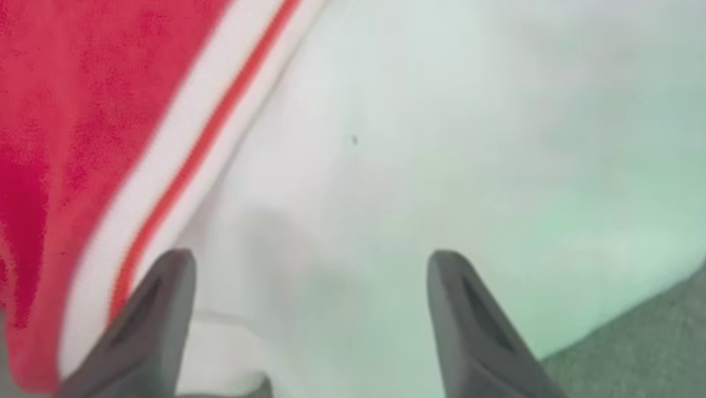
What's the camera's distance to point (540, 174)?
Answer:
13.6 centimeters
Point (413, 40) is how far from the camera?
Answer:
13.8 centimeters
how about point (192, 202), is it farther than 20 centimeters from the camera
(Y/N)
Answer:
N
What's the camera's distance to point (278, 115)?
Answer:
13.8 centimeters
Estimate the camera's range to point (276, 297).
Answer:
13.5 centimeters
